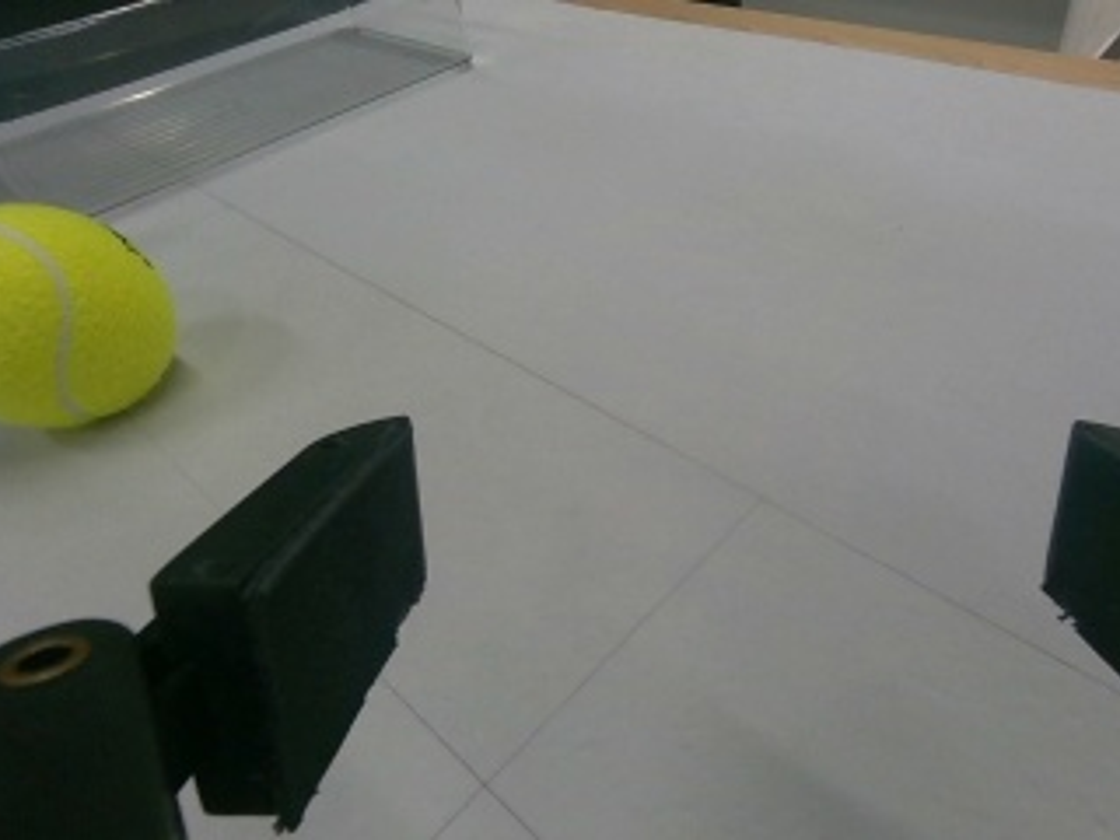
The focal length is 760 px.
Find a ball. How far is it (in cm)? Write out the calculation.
Location: (36, 316)
Edges: (49, 208), (49, 428)
Span in pixels = 428 - 208 = 220 px
True span ≈ 6.4 cm
Distance = focal length · true span / span in pixels = 760 · 6.4 / 220 = 22.1 cm
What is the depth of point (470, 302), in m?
0.275
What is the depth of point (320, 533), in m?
0.071
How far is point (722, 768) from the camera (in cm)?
14.8
